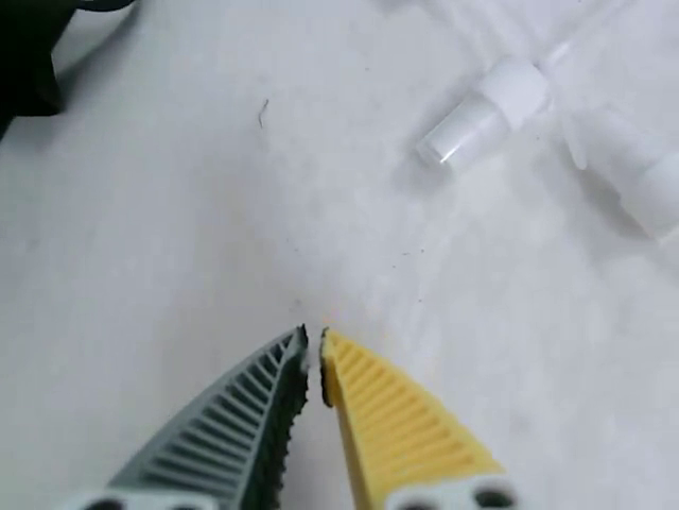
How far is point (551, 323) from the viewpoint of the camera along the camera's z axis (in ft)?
0.500

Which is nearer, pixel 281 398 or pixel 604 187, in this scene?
pixel 281 398

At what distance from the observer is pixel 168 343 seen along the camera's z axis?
18.3cm

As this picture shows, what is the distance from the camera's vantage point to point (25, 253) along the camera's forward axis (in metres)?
0.214

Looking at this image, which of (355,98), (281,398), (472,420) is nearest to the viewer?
(281,398)

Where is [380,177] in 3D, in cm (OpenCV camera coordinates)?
(1.6, -3.0, 18.2)

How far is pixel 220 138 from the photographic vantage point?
0.676 feet

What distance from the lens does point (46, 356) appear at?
19.5cm

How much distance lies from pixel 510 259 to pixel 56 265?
7.31 inches

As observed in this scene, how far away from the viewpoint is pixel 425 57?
193mm

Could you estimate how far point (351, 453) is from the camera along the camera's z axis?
9.5 centimetres

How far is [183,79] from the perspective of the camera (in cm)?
22.1

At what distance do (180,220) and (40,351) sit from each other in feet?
0.256

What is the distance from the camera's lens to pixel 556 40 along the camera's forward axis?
18.1 centimetres

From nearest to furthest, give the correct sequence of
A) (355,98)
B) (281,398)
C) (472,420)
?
1. (281,398)
2. (472,420)
3. (355,98)

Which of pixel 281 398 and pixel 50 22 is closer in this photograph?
pixel 281 398

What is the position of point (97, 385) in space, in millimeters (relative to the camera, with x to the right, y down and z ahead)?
(-93, 50, 186)

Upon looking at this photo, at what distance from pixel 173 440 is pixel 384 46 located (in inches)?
6.74

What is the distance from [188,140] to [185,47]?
2.01 inches

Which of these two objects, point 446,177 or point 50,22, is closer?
point 446,177

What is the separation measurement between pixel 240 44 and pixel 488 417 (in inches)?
7.31

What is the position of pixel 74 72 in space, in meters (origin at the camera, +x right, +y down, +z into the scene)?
(-0.132, -0.091, 0.239)

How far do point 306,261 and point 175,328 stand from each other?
0.186 feet
